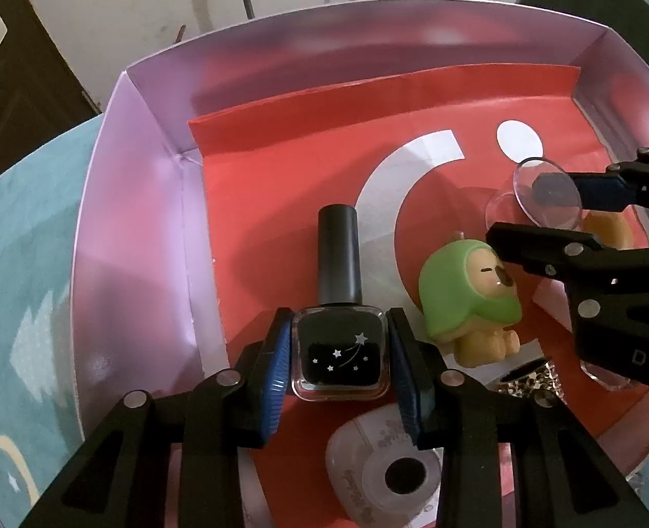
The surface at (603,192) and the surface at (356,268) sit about 4.8in from each other.
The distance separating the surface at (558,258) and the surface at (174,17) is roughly 45.5in.
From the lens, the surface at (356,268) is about 4.8in away.
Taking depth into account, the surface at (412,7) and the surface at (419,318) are 5.6in apart.
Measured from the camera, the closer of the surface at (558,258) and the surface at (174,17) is the surface at (558,258).
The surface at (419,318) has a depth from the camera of 5.1in.
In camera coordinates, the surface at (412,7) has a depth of 4.2in.
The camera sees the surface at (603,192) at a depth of 3.9in.
